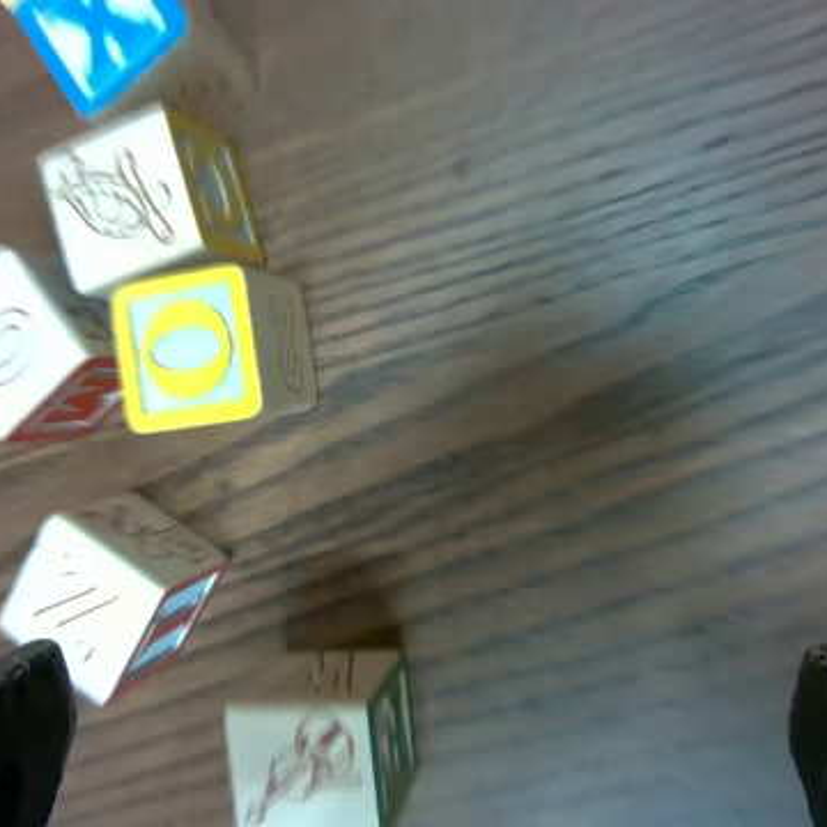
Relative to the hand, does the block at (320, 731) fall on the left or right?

The answer is left.

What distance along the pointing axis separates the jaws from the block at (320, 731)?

Around 3.2 cm to go.

